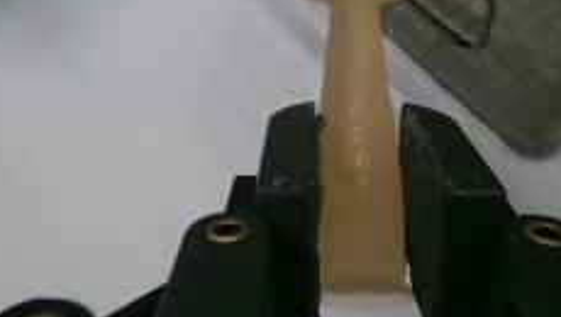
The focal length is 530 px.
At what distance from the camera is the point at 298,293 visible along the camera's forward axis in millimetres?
73

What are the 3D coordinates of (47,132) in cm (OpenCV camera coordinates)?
(-9.5, -1.1, 22.2)

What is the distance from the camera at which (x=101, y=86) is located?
0.229 m

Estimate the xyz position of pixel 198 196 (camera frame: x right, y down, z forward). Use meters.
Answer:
(-0.029, 0.013, 0.198)

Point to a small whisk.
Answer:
(354, 108)

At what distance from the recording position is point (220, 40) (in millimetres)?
231

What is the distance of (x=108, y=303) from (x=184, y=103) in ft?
0.263

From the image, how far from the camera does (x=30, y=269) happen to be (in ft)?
0.640

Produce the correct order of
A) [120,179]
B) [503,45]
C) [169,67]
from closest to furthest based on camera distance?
[503,45] → [120,179] → [169,67]

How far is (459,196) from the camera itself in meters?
0.066

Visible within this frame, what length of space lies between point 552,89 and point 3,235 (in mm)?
196

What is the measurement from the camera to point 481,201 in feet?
0.218

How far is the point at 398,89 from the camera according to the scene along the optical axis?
0.676ft

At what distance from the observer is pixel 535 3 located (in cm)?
13.5

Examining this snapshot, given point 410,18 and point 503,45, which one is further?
point 410,18

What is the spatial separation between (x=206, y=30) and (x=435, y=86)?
0.103 metres

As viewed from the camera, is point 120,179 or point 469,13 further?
point 120,179

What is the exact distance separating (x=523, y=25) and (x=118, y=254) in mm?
152
